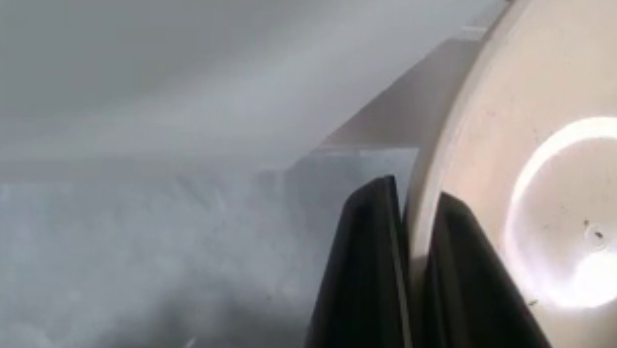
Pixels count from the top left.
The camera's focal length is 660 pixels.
<question>I'd like the distance from the camera to pixel <565, 140>. (Unit: inches) A rough figure will do.</question>
<answer>6 inches</answer>
<question>Can you tell me which is farther away, pixel <535, 65> or pixel <571, 229>?</question>
<answer>pixel <571, 229></answer>
<question>camera to pixel <599, 106> distance pls
(Unit: inches) A rough figure will do.</question>
<answer>6 inches</answer>
<question>How far back from the lens is pixel <607, 136>? (Unit: inches) A rough figure will do.</question>
<answer>6 inches</answer>
